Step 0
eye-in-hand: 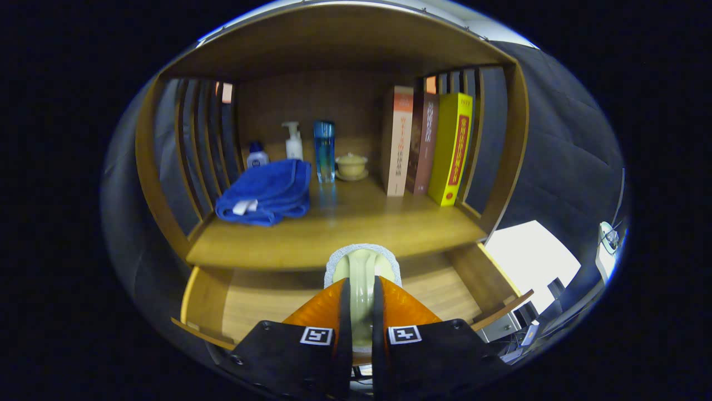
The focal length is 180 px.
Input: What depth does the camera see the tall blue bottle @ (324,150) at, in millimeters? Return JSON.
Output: {"estimate_mm": 481}
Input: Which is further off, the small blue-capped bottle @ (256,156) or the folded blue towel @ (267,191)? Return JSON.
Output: {"estimate": "small blue-capped bottle"}
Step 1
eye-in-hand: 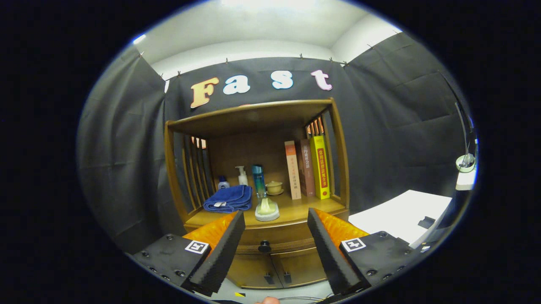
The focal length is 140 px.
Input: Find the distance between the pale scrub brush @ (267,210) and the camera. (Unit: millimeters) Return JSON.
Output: {"estimate_mm": 432}
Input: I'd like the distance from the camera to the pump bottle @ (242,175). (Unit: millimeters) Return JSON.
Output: {"estimate_mm": 758}
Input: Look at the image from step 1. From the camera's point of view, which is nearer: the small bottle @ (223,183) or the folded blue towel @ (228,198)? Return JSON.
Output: {"estimate": "folded blue towel"}
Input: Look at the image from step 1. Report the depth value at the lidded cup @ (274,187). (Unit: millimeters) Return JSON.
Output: {"estimate_mm": 716}
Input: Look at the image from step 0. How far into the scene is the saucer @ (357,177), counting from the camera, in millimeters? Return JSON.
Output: {"estimate_mm": 527}
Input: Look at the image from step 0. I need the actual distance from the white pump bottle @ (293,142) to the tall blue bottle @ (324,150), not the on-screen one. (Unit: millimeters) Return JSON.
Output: {"estimate_mm": 95}
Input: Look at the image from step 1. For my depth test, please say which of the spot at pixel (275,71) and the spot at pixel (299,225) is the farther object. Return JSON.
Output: {"estimate": "spot at pixel (275,71)"}
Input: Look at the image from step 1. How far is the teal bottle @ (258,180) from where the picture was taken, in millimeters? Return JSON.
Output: {"estimate_mm": 740}
